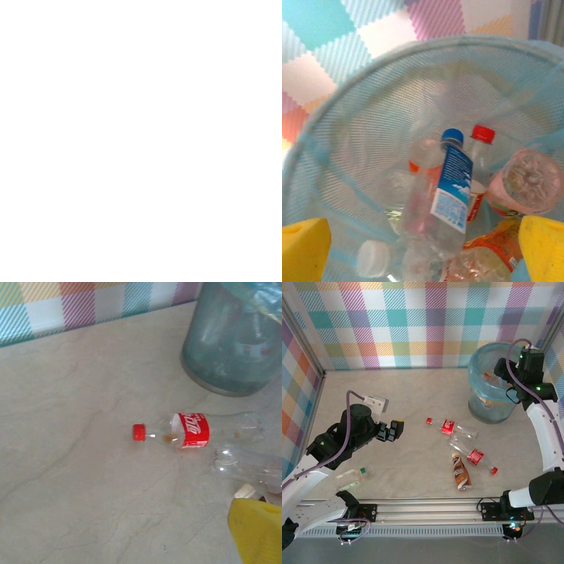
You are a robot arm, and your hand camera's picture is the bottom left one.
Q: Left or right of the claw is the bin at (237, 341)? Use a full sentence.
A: Relative to the gripper, the bin at (237, 341) is on the right.
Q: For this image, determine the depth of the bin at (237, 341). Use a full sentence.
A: From the lens, the bin at (237, 341) is about 42.2 cm away.
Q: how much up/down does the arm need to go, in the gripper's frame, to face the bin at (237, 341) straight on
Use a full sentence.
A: For the arm to point straight at the bin at (237, 341), its up/down shift in the gripper's own frame is 2.4 cm up.
